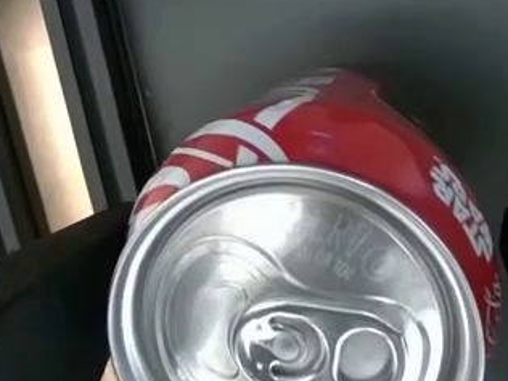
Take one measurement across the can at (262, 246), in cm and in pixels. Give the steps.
True span ~ 5.2 cm
Edge pixels: (127, 246), (492, 246)
Apparent span = 492 - 127 = 365 px
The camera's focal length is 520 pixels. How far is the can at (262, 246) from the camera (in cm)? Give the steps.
Depth = focal length * true span / apparent span = 520 * 5.2 / 365 = 7.4 cm
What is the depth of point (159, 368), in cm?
7.5
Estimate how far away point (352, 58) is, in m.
0.184
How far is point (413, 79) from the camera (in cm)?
18.2
